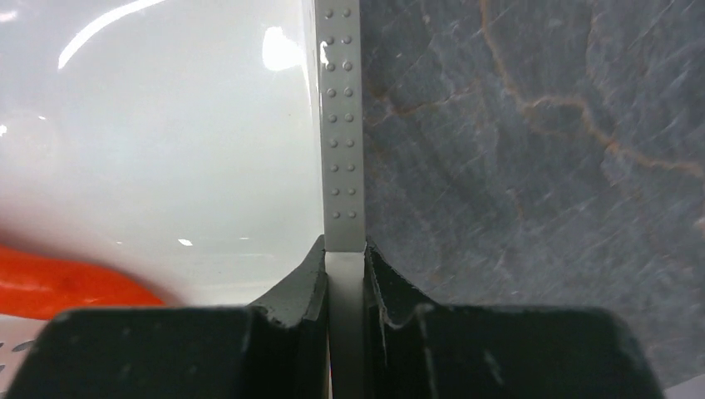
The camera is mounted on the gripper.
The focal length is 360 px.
you're the gripper. is the carrot less than 13 in from your fingertips?
Answer: yes
